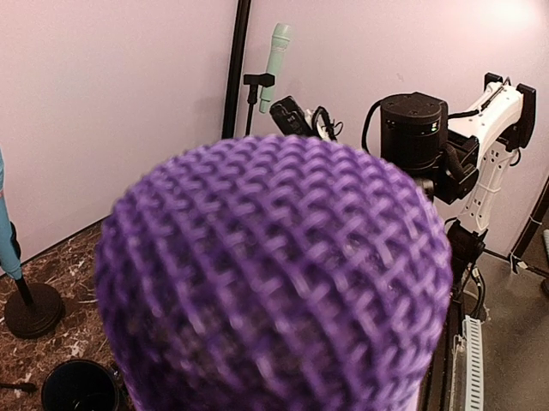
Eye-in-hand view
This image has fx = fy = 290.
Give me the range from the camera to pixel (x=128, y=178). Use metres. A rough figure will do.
I'd say 0.67 metres.

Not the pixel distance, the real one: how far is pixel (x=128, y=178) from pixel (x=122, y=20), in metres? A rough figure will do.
Just about 0.38 metres.

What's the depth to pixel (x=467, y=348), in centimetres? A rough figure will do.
41 centimetres, roughly.

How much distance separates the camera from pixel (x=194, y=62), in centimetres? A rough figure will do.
The camera is 73 centimetres from pixel (x=194, y=62).

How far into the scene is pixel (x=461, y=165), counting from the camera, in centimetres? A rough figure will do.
26 centimetres from the camera.

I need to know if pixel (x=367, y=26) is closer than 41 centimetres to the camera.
Nope

